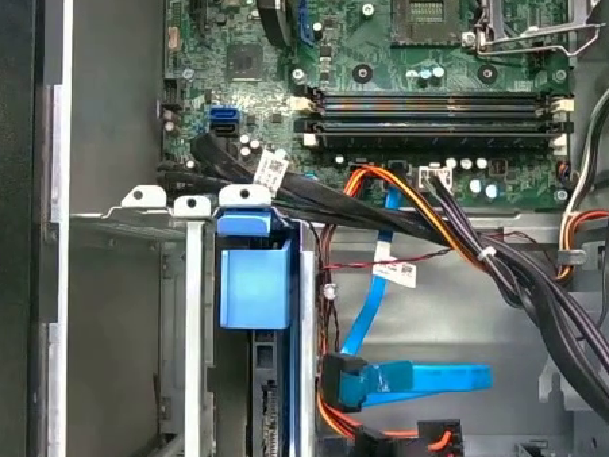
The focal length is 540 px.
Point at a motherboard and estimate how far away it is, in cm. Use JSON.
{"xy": [423, 23], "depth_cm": 32.1}
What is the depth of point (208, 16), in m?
0.32
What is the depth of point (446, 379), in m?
0.20
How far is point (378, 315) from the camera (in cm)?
33.6
